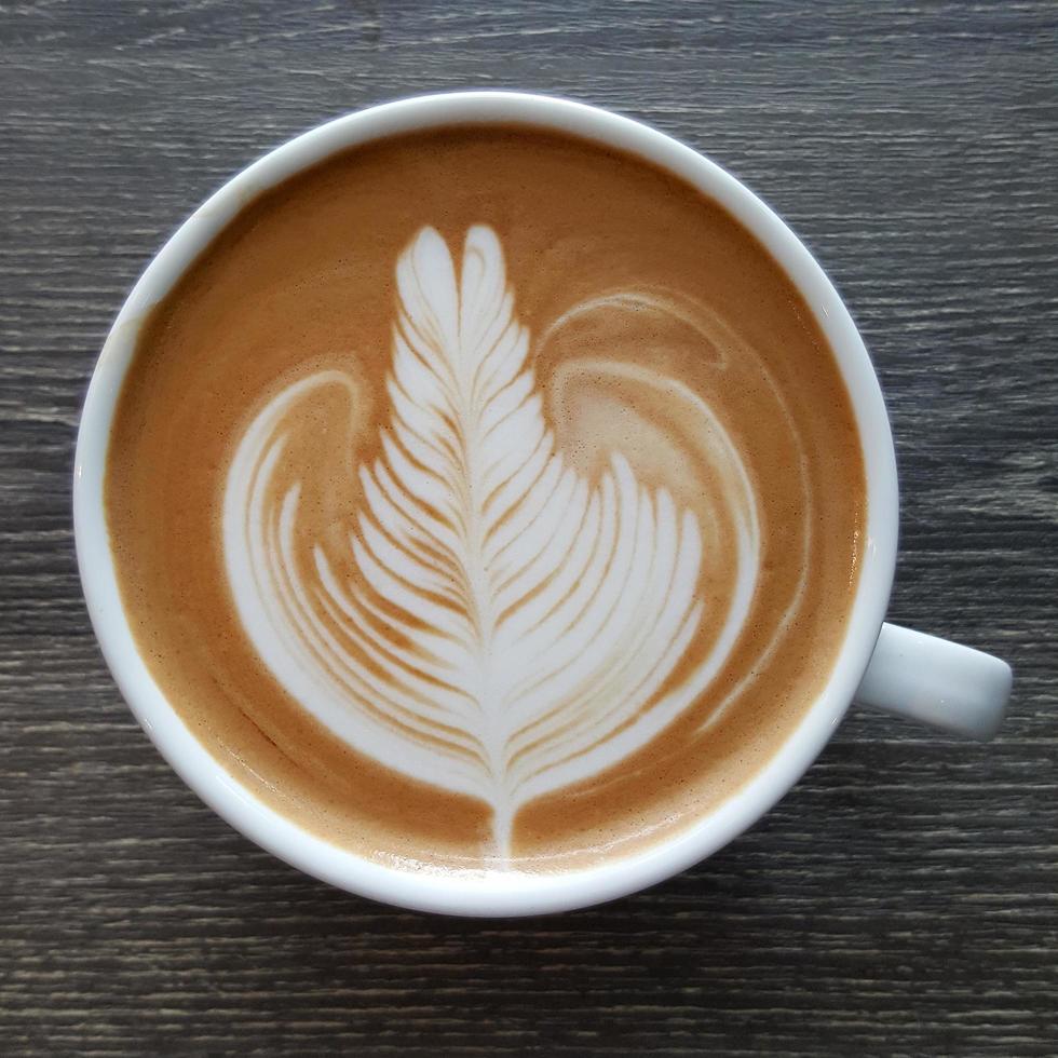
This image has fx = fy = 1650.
To grasp the white ceramic cup, what opening width is needed? -> Around 10.5cm, I'd say.
Would you mind estimating how wide the cup handle is? -> It's about 1.1cm across.
In three-dimensional space, how far apart are the coffee @ (484,499) and the white ceramic cup @ (864,649)? -> Just about 5.3cm.
Find the true width of the coffee. -> 9.7cm
depth from camera for the coffee -> Close to 21.5cm.
